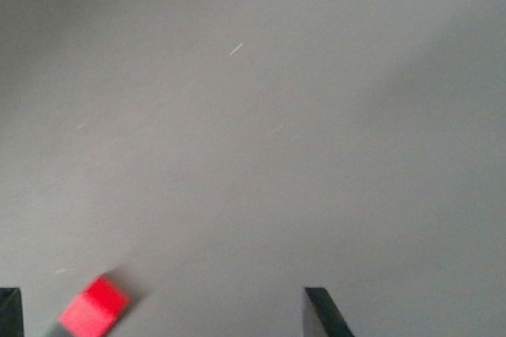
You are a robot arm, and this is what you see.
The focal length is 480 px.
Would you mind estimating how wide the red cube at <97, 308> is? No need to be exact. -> It's about 5cm across.
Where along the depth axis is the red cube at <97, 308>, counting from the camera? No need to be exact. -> The depth is 40cm.
